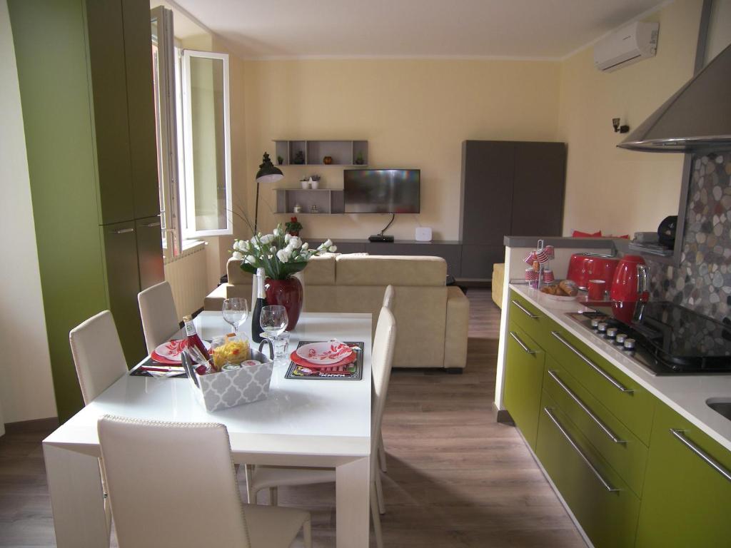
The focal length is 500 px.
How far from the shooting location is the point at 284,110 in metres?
6.49

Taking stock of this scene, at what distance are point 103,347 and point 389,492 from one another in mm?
1375

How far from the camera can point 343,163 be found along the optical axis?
256 inches

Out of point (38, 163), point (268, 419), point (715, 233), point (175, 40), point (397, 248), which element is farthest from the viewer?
point (397, 248)

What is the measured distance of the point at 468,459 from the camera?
101 inches

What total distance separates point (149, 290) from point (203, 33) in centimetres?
407

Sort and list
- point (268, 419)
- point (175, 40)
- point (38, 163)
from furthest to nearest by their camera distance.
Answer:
point (175, 40), point (38, 163), point (268, 419)

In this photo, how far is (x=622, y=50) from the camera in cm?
456

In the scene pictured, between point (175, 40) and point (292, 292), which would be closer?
point (292, 292)

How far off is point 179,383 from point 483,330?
140 inches

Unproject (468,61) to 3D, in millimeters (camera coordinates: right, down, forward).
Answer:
(1306, -2688, 6344)

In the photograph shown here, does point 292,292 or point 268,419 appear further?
point 292,292

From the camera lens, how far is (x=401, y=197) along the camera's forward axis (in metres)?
6.43

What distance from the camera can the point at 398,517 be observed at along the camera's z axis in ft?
6.95

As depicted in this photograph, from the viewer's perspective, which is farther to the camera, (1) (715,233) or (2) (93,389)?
(1) (715,233)

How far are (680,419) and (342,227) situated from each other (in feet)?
18.4

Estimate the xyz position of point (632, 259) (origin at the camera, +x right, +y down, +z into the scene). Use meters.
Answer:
(1.20, -0.07, 2.26)

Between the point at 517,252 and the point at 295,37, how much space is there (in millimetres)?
4057

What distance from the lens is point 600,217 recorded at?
5.33 m

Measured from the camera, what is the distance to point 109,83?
104 inches

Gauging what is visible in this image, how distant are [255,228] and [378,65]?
8.55 feet

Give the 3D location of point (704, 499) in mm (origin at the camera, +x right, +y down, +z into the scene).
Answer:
(836, 556, 1237)

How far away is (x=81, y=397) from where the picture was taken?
2721mm
